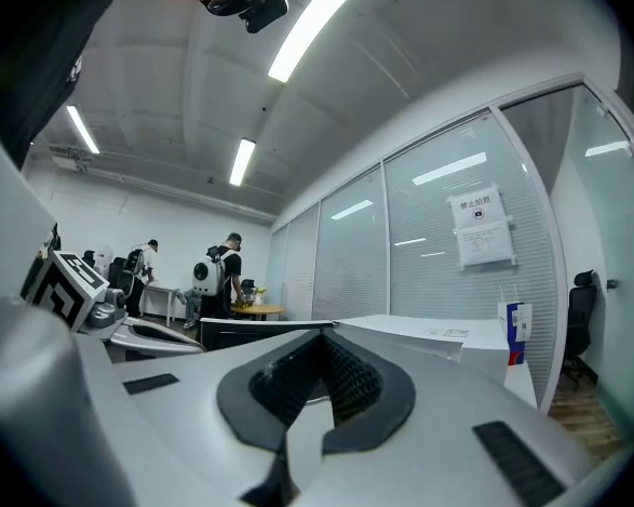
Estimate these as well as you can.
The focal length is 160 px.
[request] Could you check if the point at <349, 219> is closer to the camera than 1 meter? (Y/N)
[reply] N
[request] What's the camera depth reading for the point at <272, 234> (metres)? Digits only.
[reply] 3.95
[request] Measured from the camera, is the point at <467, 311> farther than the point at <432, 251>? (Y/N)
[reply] N
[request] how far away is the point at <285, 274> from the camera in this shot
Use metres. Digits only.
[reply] 2.82
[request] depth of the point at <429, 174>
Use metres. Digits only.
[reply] 1.01
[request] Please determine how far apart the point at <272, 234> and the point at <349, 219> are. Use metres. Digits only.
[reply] 2.68
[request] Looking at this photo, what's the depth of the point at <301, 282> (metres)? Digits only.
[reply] 2.29
